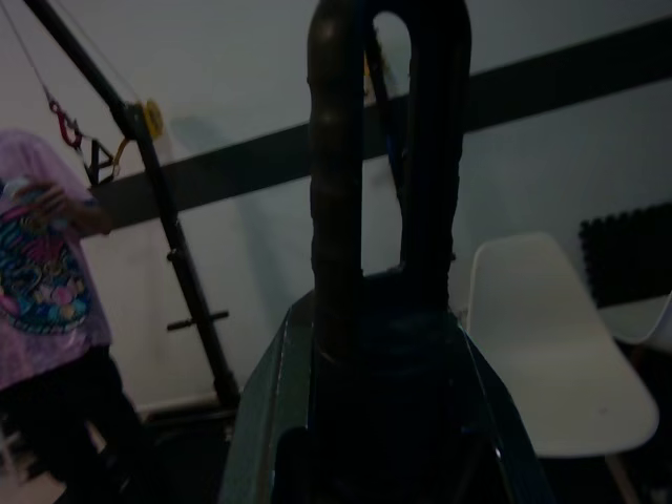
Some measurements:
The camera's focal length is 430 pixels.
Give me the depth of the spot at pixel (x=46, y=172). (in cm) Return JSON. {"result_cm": 123.8}
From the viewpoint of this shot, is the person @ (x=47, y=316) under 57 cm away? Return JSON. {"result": false}
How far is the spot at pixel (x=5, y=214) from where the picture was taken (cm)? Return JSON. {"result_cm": 121.2}
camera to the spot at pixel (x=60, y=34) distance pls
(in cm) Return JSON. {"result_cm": 133.5}
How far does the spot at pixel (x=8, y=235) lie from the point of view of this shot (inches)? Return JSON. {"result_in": 47.4}
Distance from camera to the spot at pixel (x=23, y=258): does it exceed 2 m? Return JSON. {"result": false}
